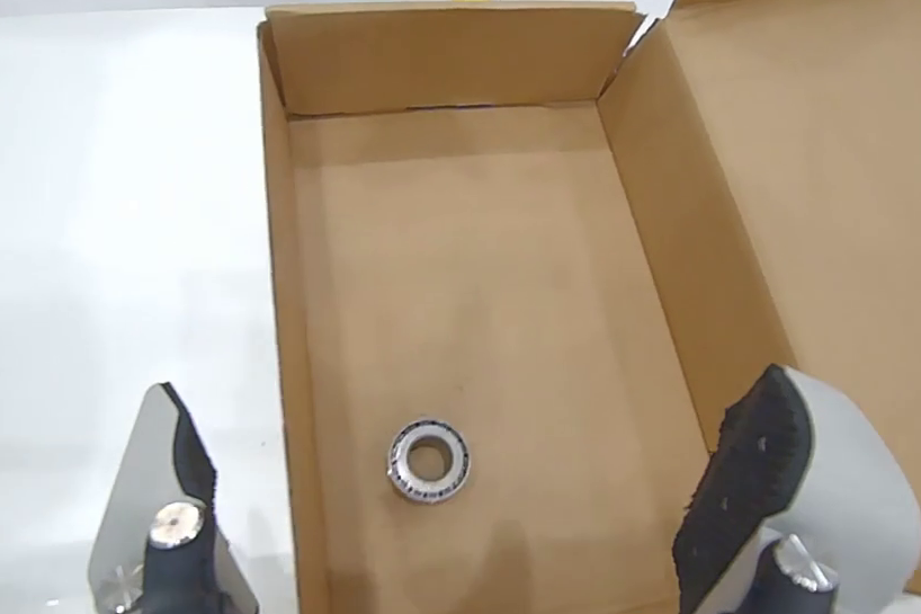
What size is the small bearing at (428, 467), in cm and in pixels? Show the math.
Physical size ≈ 3.7 cm
Edge pixels: (428, 419), (428, 503)
Size in pixels = 503 - 419 = 84 px
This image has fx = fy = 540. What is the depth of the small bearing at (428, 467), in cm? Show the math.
Distance from the camera = focal length × physical size / size in pixels = 540 × 3.7 / 84 = 23.8 cm
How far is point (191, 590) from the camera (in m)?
0.076
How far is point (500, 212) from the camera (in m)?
0.310
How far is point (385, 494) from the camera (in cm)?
25.2
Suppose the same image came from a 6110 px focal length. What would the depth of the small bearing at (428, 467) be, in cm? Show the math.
Distance from the camera = focal length × physical size / size in pixels = 6110 × 3.7 / 84 = 269.1 cm
